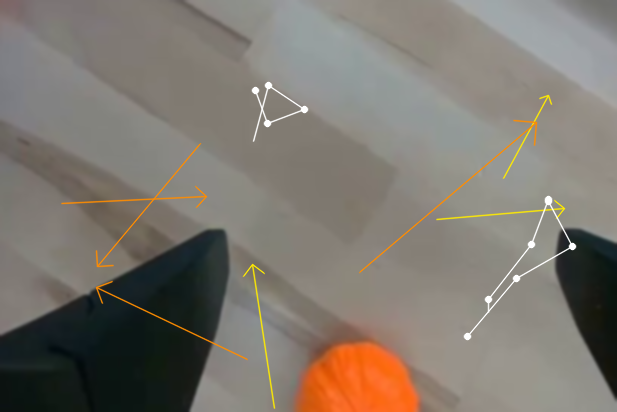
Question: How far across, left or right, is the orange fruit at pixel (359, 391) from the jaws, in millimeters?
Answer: 12 mm left

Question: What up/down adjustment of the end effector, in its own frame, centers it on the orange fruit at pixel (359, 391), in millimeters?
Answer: 101 mm down

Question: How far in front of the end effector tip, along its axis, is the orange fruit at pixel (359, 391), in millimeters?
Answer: 60 mm

